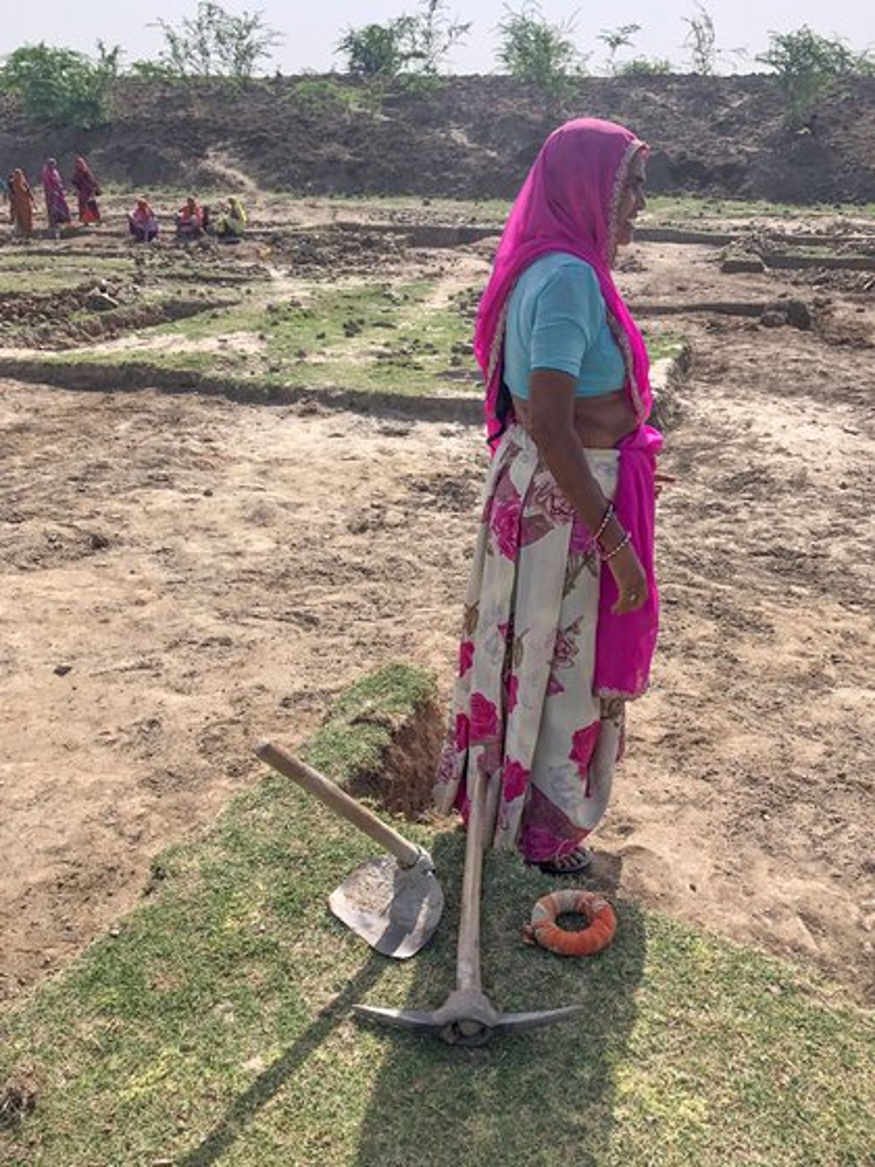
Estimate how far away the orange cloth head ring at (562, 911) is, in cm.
242.6
